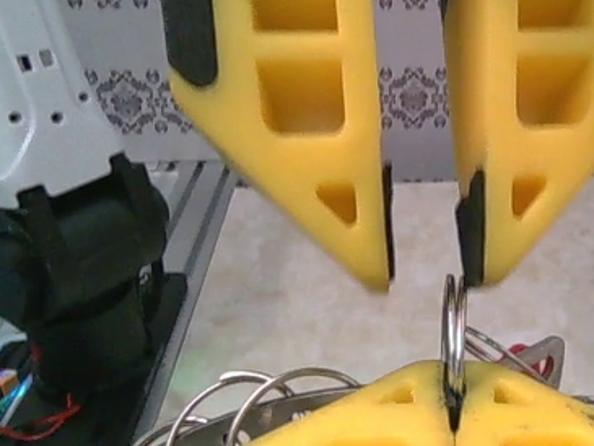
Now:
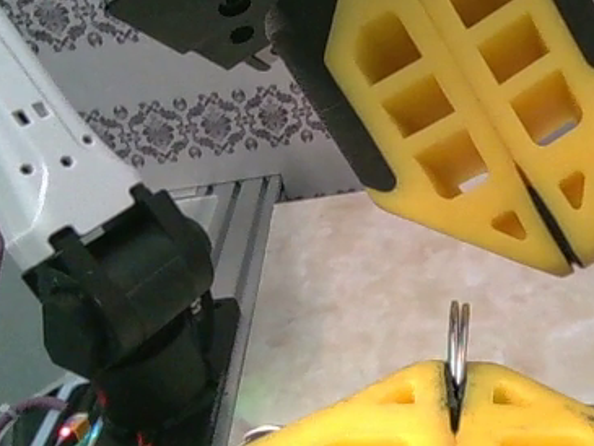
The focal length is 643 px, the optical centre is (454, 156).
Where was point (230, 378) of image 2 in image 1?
[169, 350]
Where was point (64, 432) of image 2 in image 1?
out of view
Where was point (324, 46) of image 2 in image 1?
moved
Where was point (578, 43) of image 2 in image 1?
moved
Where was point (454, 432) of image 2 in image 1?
on the gripper
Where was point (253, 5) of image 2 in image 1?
moved
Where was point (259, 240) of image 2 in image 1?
[215, 220]
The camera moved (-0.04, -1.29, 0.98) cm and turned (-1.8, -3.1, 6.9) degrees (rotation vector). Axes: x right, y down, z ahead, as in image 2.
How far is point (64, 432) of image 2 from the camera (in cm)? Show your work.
Same point in image 1: out of view, so can't triangulate
Depth by eye ≈ 40.8 cm
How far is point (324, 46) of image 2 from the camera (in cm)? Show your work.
Same point in image 1: it moved, so can't triangulate
Depth by eye ≈ 11.3 cm
